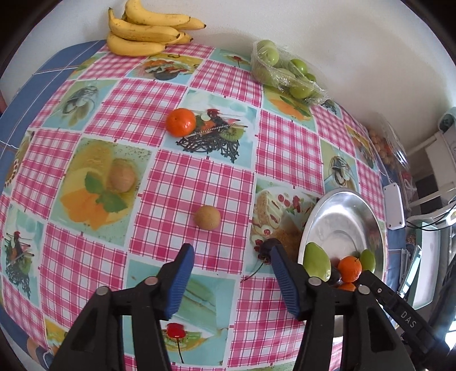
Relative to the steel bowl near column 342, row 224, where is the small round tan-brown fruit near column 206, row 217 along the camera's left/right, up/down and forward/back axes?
210 mm to the left / 24 mm up / 79 mm back
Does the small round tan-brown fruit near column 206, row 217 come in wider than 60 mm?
no
